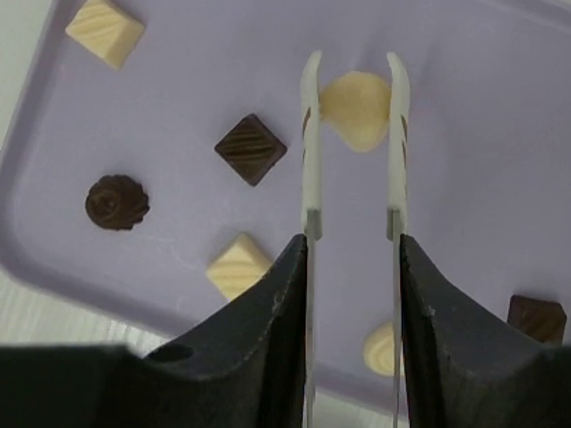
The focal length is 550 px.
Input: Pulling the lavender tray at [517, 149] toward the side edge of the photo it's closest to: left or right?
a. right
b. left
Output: a
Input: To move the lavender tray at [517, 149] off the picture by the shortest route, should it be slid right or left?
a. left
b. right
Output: b
